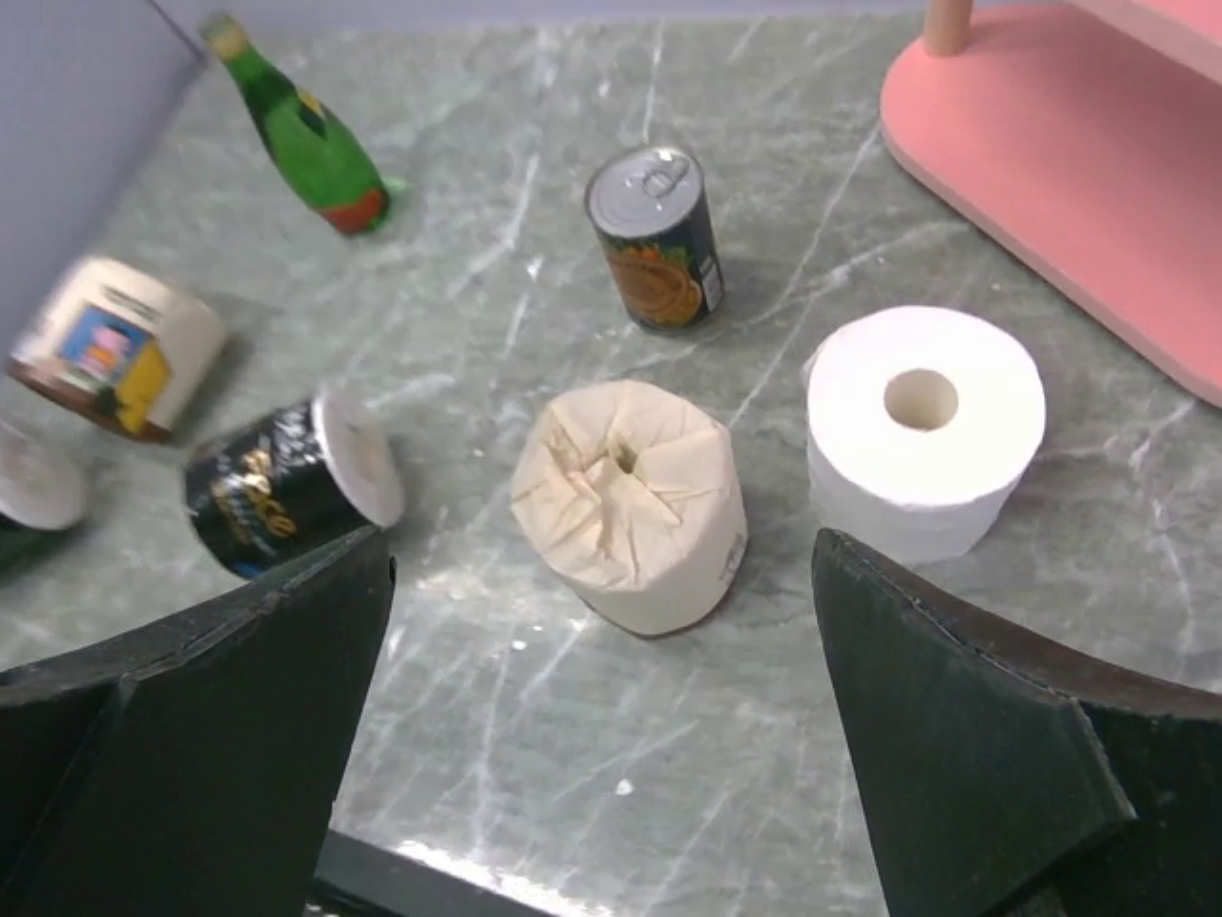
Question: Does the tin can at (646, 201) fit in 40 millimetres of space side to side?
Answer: nope

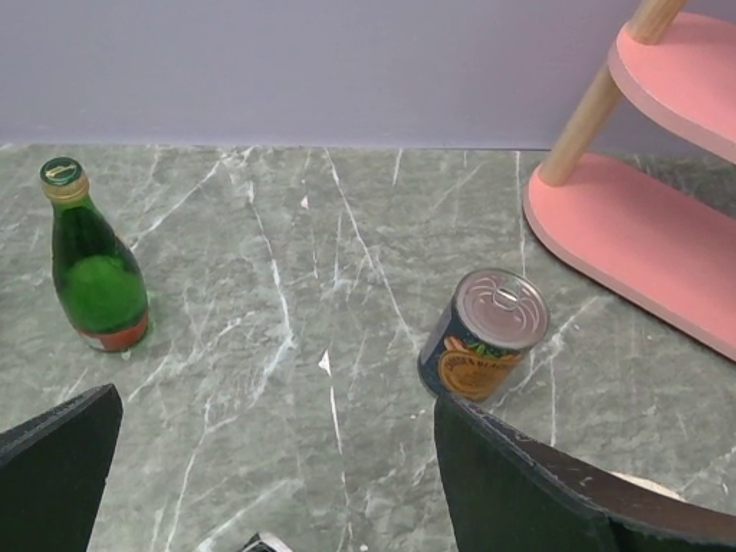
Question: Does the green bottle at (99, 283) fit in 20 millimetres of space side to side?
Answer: nope

